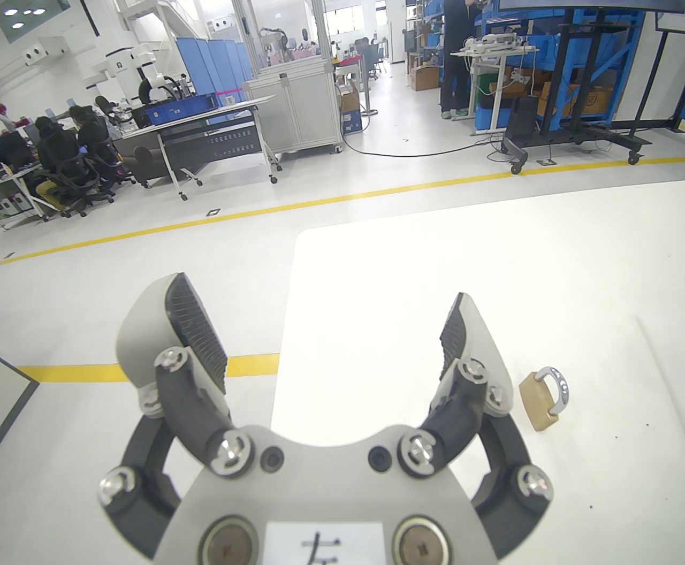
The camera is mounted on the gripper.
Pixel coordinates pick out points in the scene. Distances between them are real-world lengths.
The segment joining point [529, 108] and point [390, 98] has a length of 3.33m.
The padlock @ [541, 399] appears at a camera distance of 0.22m.
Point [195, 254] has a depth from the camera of 1.93m.
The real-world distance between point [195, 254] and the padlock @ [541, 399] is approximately 2.14m.
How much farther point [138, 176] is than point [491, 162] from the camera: 1.10m.
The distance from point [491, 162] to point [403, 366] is 2.56m.
